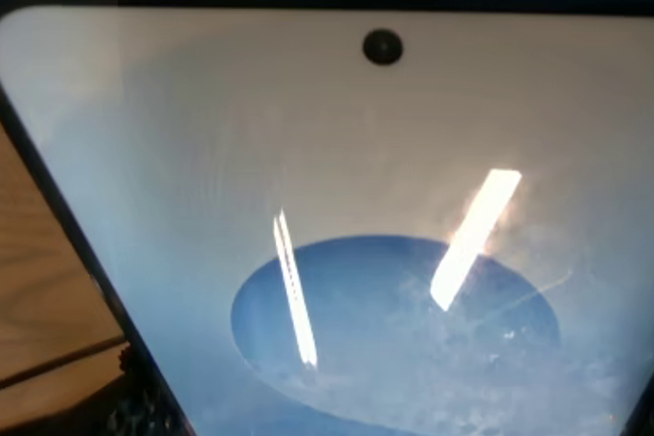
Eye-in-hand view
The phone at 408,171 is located 0.051 m from the end effector's fingertips.
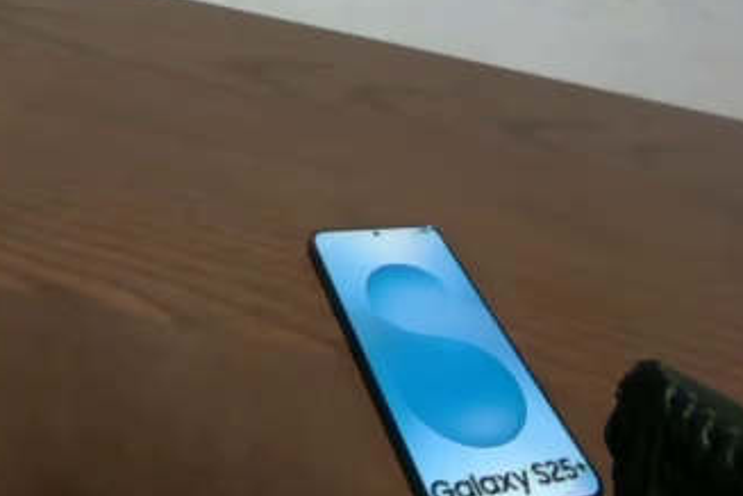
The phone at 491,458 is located 0.220 m from the end effector's fingertips.
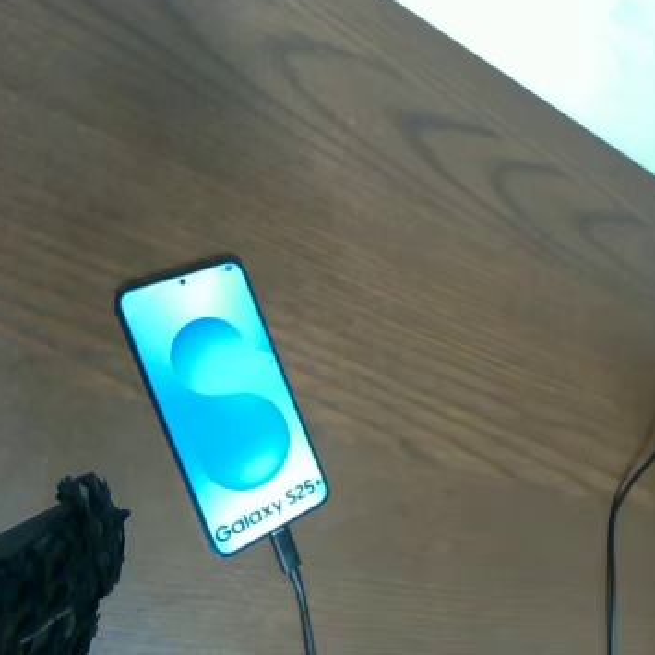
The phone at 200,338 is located 0.270 m from the end effector's fingertips.
